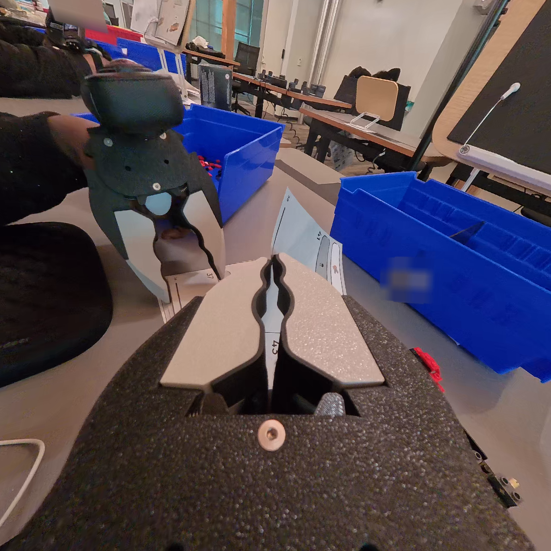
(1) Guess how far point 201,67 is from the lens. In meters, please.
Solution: roughly 0.629 m
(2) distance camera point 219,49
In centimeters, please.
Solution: roughly 490.3 cm
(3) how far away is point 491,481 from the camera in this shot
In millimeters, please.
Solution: roughly 166 mm
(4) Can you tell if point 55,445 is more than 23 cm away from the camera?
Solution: no
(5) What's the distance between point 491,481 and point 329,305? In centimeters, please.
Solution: roughly 20.5 cm
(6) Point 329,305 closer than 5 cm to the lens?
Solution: no
